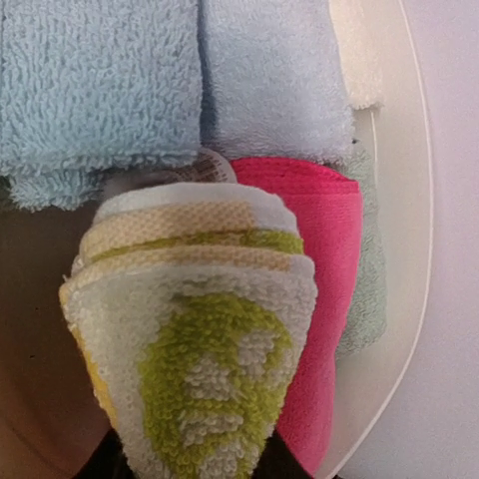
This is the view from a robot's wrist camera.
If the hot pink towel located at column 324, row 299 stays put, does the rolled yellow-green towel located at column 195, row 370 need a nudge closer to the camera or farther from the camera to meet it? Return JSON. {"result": "farther"}
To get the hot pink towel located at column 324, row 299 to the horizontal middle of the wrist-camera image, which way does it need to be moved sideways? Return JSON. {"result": "left"}
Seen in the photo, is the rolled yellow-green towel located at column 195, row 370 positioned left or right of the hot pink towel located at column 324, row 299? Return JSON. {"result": "left"}
